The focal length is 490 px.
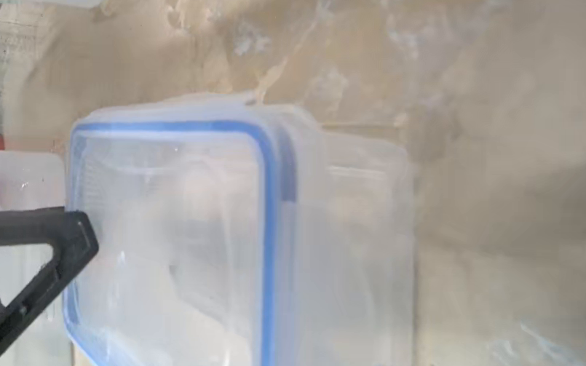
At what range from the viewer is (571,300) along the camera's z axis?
0.420 feet

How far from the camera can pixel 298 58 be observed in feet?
0.591

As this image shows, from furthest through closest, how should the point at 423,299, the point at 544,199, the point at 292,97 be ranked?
the point at 292,97, the point at 423,299, the point at 544,199

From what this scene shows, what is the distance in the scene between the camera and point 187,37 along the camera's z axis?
231mm

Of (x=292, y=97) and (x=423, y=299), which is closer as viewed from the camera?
(x=423, y=299)

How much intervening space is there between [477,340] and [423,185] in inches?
1.45

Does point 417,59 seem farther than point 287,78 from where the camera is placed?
No

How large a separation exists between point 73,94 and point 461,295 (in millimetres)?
301

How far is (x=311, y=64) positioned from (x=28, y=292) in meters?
0.125

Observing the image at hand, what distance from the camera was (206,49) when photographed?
0.220 m

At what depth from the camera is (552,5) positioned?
0.126 meters

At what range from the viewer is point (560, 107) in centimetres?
12.6

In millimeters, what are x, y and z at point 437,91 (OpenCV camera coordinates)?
(36, -24, 145)

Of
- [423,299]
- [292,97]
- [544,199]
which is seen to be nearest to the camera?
[544,199]

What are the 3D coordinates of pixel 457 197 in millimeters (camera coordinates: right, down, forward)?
(39, 2, 143)

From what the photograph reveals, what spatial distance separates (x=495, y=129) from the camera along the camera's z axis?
0.136 meters

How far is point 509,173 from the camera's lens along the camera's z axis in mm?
135

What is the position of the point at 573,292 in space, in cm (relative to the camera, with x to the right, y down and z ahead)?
(5.6, 2.0, 12.8)

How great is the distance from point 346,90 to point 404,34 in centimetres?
2.4

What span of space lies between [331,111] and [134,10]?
16.1 cm

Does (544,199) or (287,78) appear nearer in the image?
(544,199)

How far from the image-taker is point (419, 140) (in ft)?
0.491
